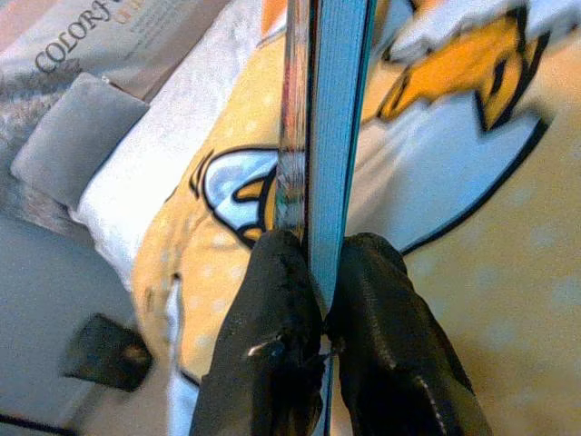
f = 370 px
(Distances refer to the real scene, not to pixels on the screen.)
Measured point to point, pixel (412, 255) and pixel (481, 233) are 1.3 inches apart.
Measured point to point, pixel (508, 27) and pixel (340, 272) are 8.4 inches apart.
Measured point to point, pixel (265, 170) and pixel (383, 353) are 8.6 inches apart.
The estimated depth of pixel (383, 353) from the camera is 2.4 inches.
